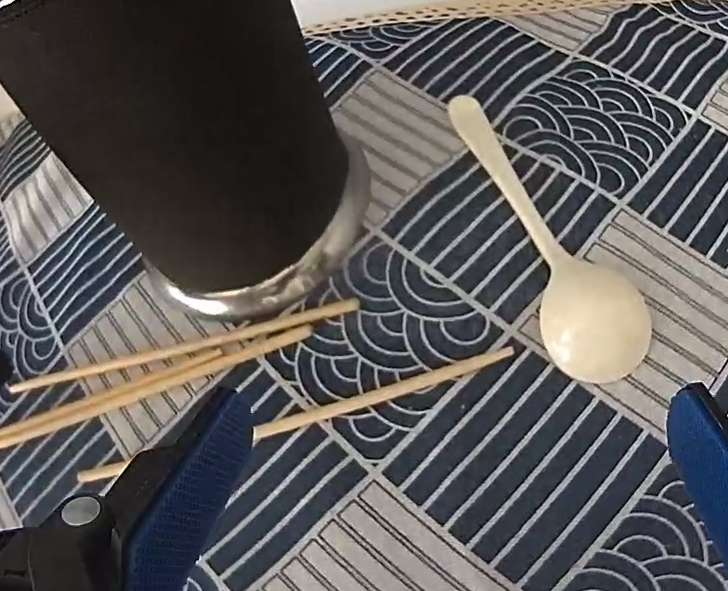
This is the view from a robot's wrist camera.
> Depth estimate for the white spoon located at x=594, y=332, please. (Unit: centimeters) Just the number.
19.0
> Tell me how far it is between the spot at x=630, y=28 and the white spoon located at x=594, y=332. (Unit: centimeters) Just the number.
19.2
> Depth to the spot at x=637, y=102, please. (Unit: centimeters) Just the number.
24.7
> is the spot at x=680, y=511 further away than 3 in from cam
Yes.
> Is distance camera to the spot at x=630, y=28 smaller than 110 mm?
No.
